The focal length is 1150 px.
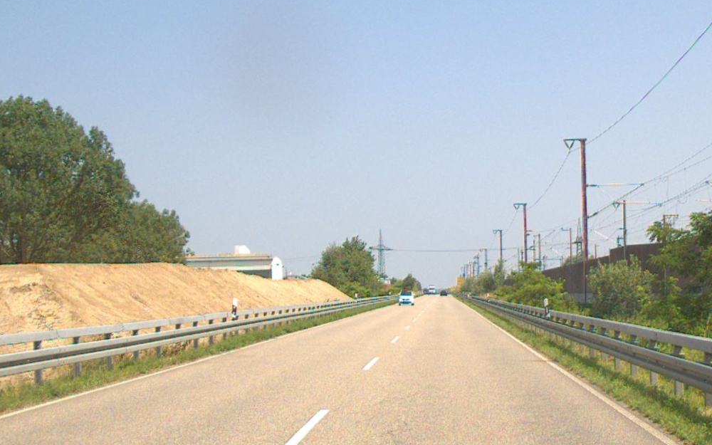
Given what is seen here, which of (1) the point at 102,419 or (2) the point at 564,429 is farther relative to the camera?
(1) the point at 102,419

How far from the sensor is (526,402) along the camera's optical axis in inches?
619

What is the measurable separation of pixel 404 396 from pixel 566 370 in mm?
6188

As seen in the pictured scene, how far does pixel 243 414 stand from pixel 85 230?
54393mm

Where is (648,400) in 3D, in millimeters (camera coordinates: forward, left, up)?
(14859, -3874, -2241)

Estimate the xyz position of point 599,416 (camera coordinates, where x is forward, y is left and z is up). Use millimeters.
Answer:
(13929, -3010, -2286)

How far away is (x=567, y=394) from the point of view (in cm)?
1690

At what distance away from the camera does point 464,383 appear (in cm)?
1897

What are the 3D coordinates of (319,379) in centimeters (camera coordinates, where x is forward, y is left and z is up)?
(1974, 62, -257)

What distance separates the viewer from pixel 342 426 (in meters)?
12.9

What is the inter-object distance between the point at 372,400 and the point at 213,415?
259 cm

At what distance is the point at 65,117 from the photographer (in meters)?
63.0

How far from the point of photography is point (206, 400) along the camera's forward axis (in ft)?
53.7

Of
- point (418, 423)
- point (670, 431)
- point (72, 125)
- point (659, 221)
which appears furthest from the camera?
point (72, 125)

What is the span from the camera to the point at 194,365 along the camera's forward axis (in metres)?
24.3

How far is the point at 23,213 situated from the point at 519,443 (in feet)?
172

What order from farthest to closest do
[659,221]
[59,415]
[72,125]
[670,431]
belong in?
1. [72,125]
2. [659,221]
3. [59,415]
4. [670,431]

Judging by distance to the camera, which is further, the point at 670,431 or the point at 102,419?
the point at 102,419

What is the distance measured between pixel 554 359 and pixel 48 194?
135 feet

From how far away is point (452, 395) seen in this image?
16744 mm

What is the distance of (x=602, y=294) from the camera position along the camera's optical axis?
39.5 meters

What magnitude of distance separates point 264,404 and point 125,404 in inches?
74.6

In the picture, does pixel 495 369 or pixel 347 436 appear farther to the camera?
pixel 495 369
